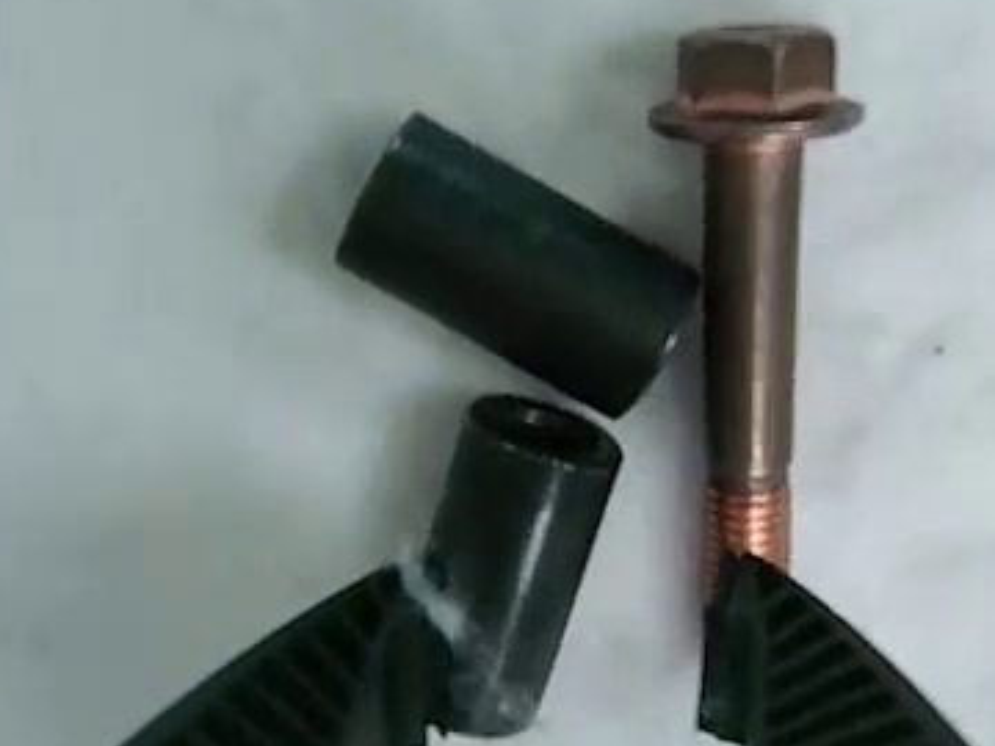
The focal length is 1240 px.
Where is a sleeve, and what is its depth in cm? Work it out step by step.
Position in the image: (518, 553)
Edges: (426, 544), (575, 594)
Span in pixels = sqrt((575 - 426)^2 + (594 - 544)^2) = 157 px
Physical span ≈ 1.8 cm
Depth = focal length * physical span / span in pixels = 1240 * 1.8 / 157 = 14.2 cm
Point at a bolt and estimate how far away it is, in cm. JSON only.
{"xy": [753, 319], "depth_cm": 13.4}
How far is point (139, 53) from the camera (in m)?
0.138
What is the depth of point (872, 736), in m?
0.102
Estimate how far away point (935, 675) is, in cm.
15.6
